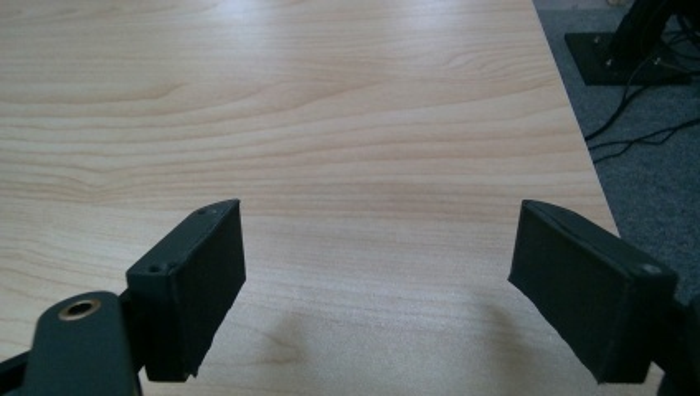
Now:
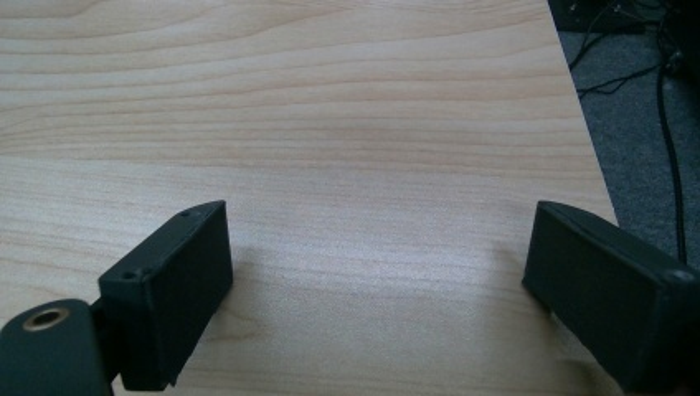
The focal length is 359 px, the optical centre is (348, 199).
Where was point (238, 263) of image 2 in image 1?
[282, 297]
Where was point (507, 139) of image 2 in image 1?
[521, 191]
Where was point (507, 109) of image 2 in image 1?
[521, 164]
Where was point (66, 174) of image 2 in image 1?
[148, 221]
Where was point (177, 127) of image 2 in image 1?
[235, 183]
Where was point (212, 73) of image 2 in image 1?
[265, 139]
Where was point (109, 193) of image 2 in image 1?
hidden
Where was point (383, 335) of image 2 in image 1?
[406, 365]
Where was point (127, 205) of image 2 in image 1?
hidden
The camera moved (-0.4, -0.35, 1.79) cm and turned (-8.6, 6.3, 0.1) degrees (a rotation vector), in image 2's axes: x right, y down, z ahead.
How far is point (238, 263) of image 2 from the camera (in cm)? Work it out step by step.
Same point in image 1: (282, 297)
Lens distortion: small
Without the rotation = (282, 297) rotated by (8.6, -6.3, -0.1) degrees = (243, 243)
Parallax in y = 243 - 263 = -20 px
Pixels from centre = 243 - 199 = 44 px
Depth = (focal length · move down - pixels from centre · move ahead) / parallax = (359 · (-0.35) - 44 · 1.79) / (-20) = (-125.65 - 78.76) / (-20) = -204.41 / (-20) = 10.2 cm
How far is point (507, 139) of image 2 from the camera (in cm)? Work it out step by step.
Same point in image 1: (521, 191)
Lens distortion: small
Without the rotation = (521, 191) rotated by (8.6, -6.3, -0.1) degrees = (477, 138)
Parallax in x = 477 - 507 = -30 px
Pixels from centre = 477 - 348 = 129 px
Depth = (focal length · move right - pixels from centre · move ahead) / parallax = (359 · (-0.4) - 129 · 1.79) / (-30) = (-143.6 - 230.91) / (-30) = -374.51 / (-30) = 12.5 cm
